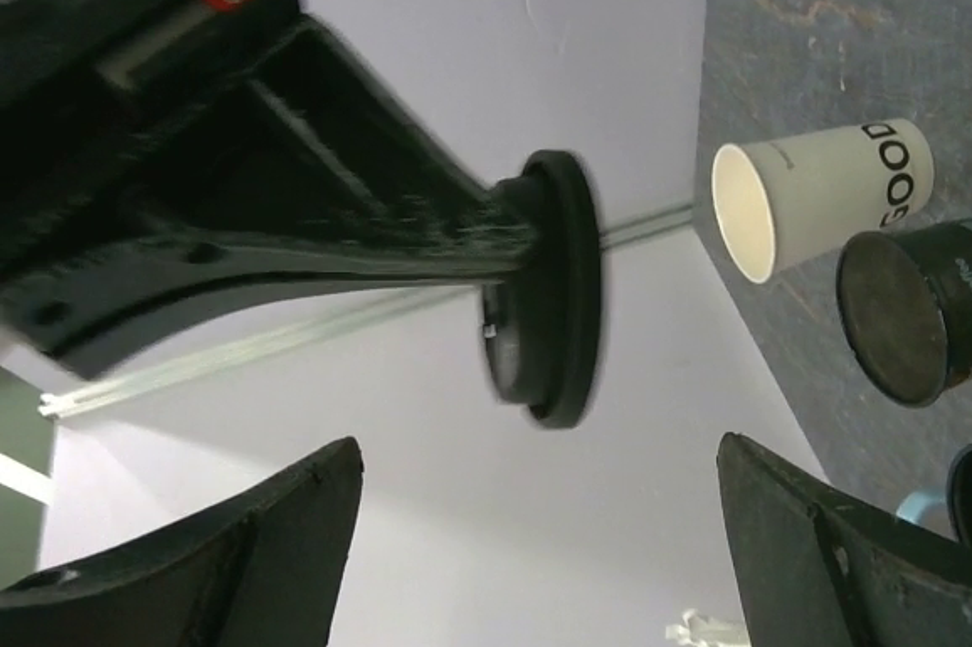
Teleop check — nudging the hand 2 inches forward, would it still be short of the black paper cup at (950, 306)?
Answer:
Yes.
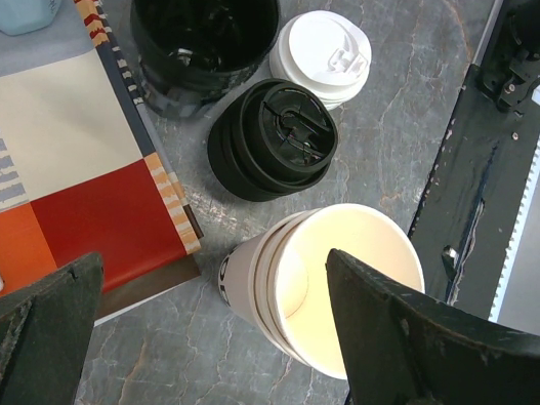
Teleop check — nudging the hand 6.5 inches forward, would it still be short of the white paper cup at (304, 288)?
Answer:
No.
